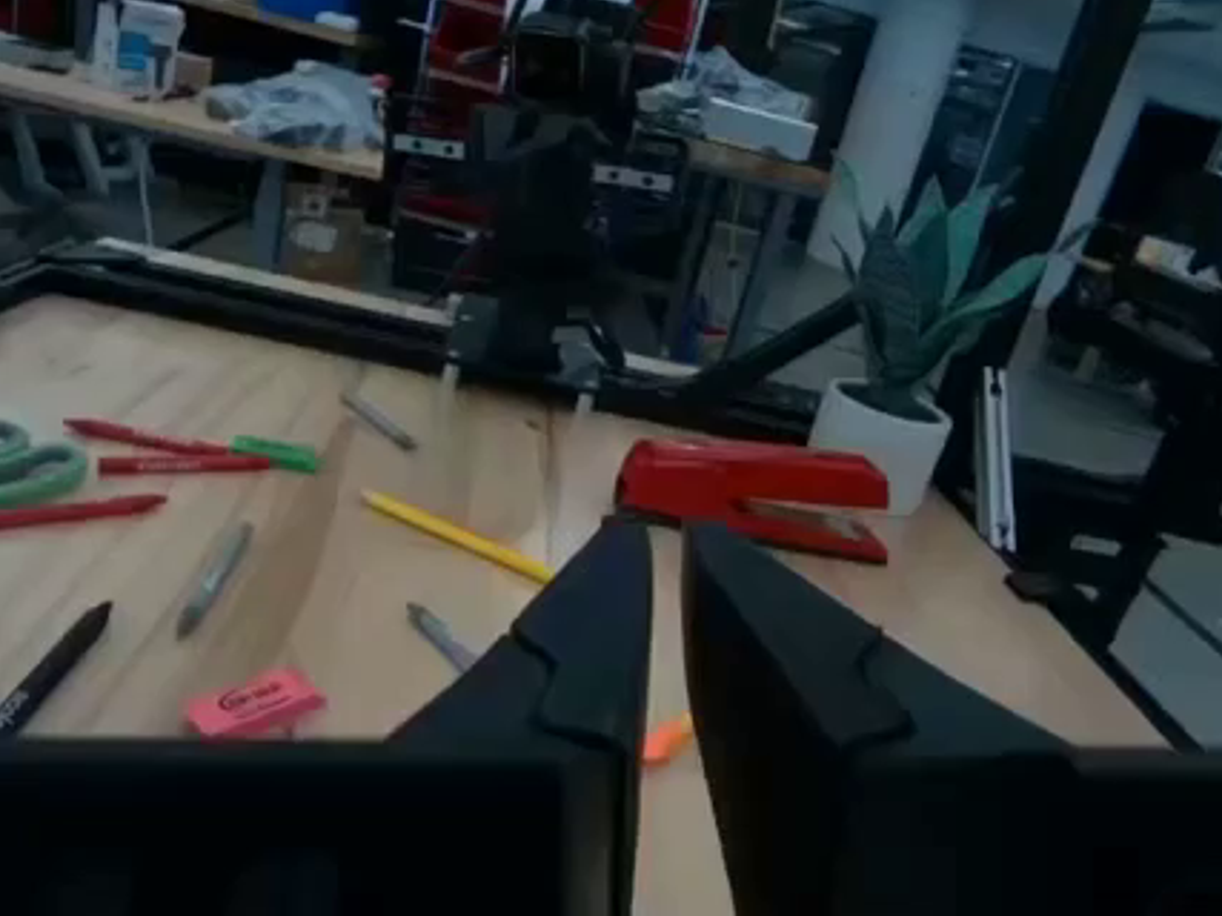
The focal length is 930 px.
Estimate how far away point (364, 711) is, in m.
0.357
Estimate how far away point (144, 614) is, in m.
0.379
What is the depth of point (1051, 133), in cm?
67.2
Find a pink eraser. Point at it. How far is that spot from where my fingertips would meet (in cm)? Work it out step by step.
Where the fingertips would meet: pixel (681, 571), depth ≈ 11.0 cm
Pink eraser: pixel (267, 702), depth ≈ 34.3 cm
Forward = object depth - fingertip depth = 34.3 - 11.0 = 23.3 cm
Right of the fingertips ≈ -13.2 cm
Down from the fingertips ≈ 9.0 cm
Distance = sqrt(forward^2 + right^2 + down^2) = sqrt(23.3^2 + (-13.2)^2 + 9.0^2) = 28.3 cm
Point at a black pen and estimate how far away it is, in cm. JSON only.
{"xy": [58, 662], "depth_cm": 33.5}
